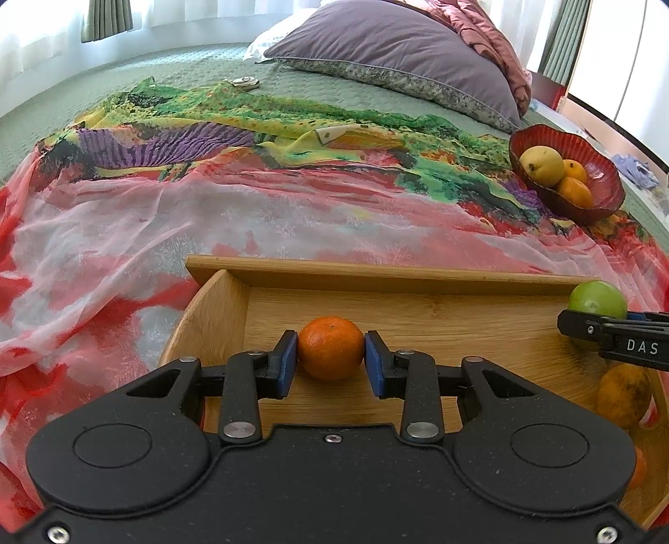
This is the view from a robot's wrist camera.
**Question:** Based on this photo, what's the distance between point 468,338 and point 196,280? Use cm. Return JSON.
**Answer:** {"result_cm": 18.4}

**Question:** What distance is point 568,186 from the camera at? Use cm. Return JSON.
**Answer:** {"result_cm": 35.2}

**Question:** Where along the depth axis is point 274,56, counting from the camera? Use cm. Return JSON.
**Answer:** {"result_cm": 67.8}

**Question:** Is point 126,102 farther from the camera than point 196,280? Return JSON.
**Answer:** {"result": true}

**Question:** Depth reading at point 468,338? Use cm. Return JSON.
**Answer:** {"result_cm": 19.2}

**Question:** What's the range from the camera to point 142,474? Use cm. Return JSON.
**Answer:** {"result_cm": 4.0}

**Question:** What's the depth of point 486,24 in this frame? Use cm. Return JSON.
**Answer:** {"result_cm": 65.7}

